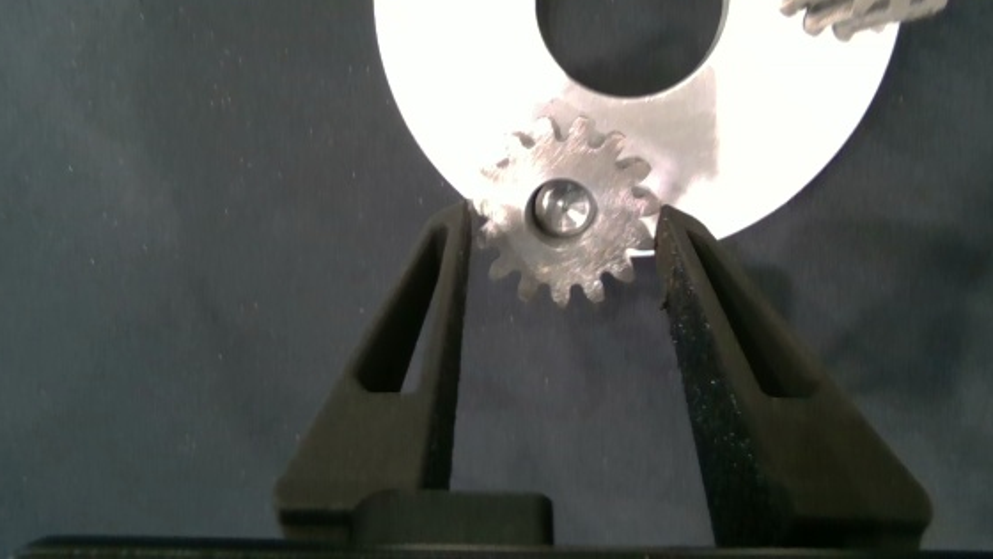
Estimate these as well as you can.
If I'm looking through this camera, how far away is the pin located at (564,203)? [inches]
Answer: Approx. 4.9 in
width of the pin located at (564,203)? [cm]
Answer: Approx. 1.4 cm
